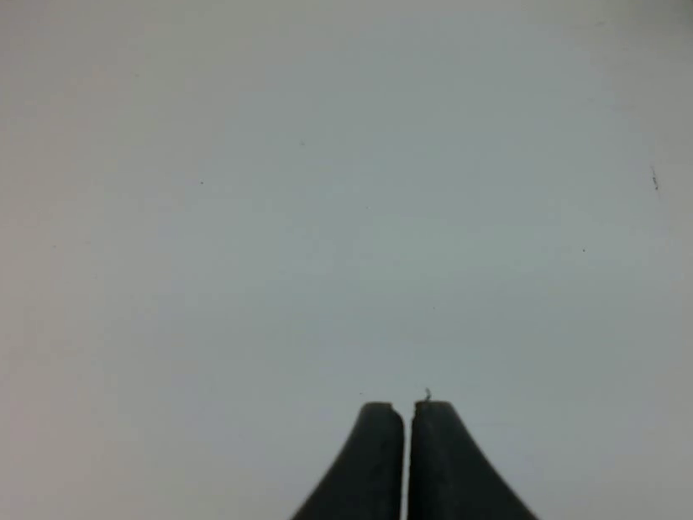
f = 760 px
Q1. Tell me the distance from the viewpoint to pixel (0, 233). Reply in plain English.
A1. In camera coordinates, pixel (0, 233) has a depth of 35.6 centimetres.

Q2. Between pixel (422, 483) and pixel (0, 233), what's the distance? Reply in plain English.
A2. A straight line from pixel (422, 483) to pixel (0, 233) would be 31.0 centimetres long.

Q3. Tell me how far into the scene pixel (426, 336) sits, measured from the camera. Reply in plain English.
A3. Measured from the camera, pixel (426, 336) is 28.5 centimetres away.

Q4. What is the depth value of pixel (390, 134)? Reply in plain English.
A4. The photo places pixel (390, 134) at a depth of 37.4 centimetres.

